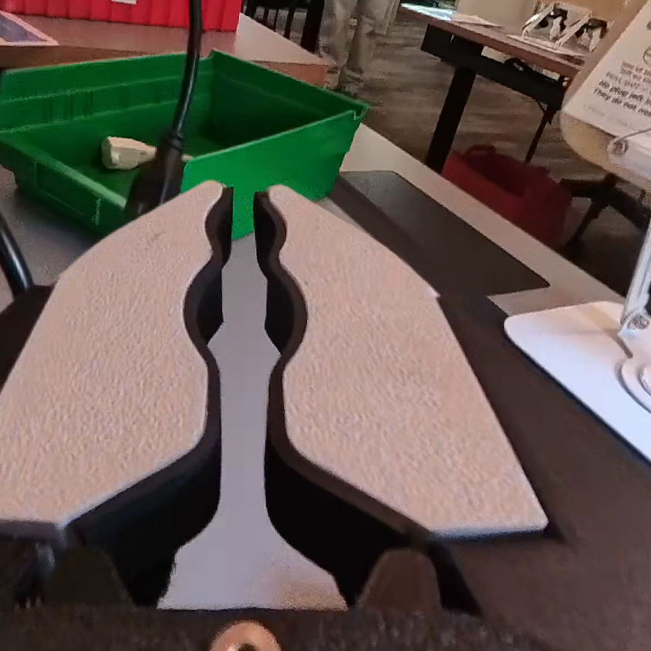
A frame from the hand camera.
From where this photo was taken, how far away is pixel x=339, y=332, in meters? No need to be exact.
0.09
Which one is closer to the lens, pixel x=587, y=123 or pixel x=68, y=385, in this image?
pixel x=68, y=385
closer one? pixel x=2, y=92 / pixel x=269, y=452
pixel x=269, y=452
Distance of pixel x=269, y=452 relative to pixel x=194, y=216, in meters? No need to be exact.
0.05
